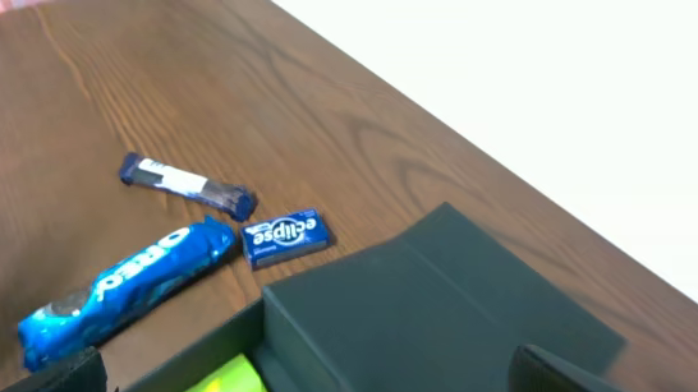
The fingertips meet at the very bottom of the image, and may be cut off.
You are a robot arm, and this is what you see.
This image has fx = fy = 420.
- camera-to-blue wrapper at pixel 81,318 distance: 31 centimeters
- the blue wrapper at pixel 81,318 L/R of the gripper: left
